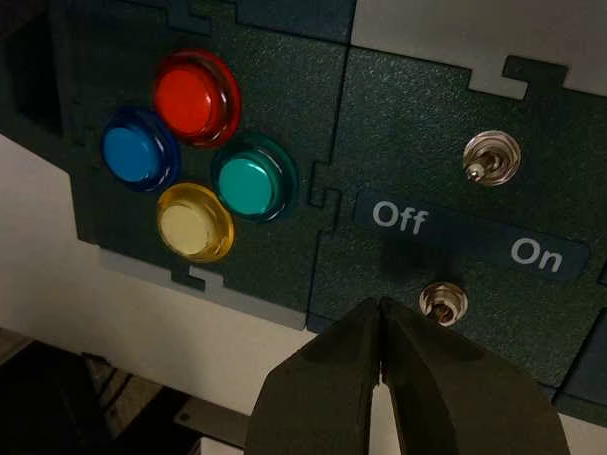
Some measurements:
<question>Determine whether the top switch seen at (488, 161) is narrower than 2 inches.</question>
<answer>Yes</answer>
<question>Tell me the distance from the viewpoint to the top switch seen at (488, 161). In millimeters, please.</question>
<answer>Approx. 127 millimeters</answer>
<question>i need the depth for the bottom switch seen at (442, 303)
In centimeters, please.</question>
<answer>Approx. 15 centimeters</answer>
